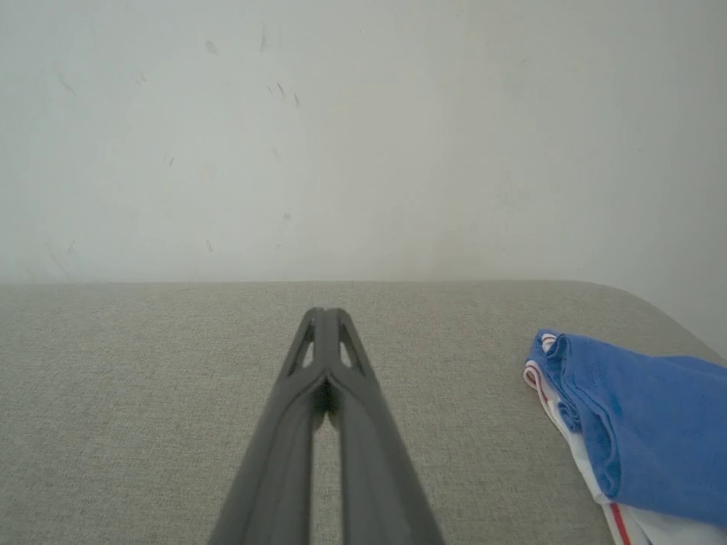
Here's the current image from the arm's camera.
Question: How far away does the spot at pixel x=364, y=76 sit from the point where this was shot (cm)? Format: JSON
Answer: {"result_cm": 45.2}

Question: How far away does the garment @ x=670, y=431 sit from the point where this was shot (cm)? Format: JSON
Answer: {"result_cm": 22.6}

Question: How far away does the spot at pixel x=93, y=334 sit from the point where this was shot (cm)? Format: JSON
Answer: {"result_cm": 32.3}

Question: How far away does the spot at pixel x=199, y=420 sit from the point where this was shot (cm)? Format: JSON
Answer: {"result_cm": 23.9}

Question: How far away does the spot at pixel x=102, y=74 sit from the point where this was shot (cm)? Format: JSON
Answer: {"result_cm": 43.7}

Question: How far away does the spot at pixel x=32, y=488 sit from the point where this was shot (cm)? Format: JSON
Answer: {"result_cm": 18.9}

